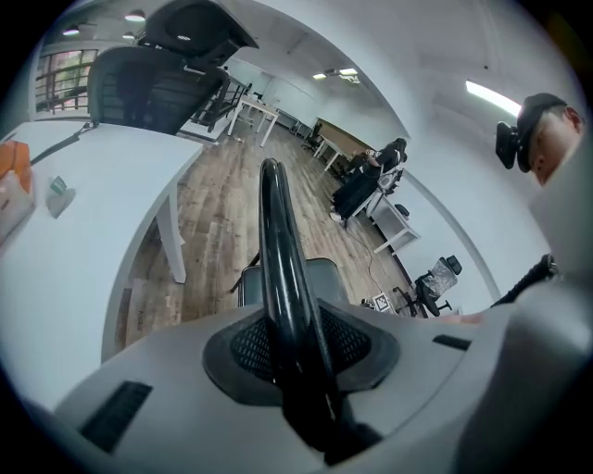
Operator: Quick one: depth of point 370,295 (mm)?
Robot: ~1460 millimetres
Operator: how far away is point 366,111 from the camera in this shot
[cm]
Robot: ~341.9 centimetres
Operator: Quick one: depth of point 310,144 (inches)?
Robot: ~190.3 inches
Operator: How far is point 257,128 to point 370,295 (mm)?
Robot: ~4761 millimetres
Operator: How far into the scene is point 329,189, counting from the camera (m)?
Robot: ~3.025 metres
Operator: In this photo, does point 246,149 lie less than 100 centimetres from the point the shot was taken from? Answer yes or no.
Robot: no
